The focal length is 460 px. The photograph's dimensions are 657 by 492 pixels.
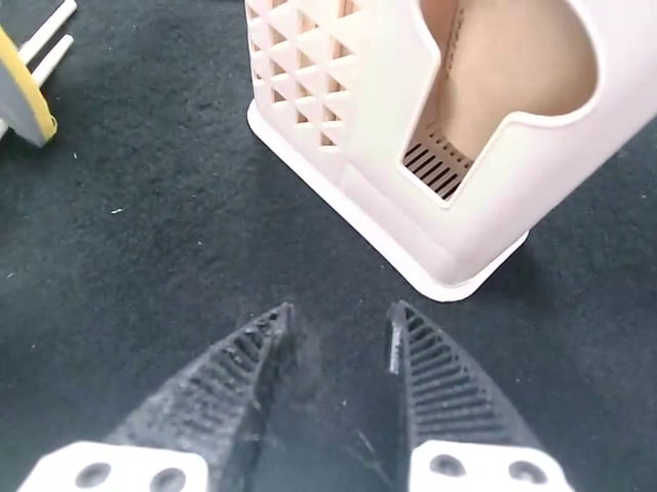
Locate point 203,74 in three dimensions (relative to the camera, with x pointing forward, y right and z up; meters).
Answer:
(0.238, -0.060, 0.084)

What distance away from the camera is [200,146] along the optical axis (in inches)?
8.74

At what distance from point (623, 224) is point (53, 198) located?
0.265 meters

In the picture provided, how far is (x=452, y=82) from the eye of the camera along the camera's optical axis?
13.5cm

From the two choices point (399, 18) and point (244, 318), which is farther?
point (244, 318)

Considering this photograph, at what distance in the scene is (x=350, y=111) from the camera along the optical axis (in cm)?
16.9

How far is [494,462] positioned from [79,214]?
19.0 centimetres

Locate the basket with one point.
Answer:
(411, 154)

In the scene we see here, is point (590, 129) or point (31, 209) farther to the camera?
point (31, 209)

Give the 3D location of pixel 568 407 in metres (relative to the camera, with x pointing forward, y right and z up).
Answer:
(0.187, 0.098, -0.067)

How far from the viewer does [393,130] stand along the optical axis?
0.515 feet

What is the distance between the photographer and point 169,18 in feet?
0.816

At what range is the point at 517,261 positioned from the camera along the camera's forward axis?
214 millimetres

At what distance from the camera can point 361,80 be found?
0.153 meters

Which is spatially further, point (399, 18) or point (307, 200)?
point (307, 200)

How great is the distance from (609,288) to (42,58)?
29.4 cm

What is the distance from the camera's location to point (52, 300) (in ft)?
0.615

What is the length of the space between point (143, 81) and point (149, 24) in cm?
3.6
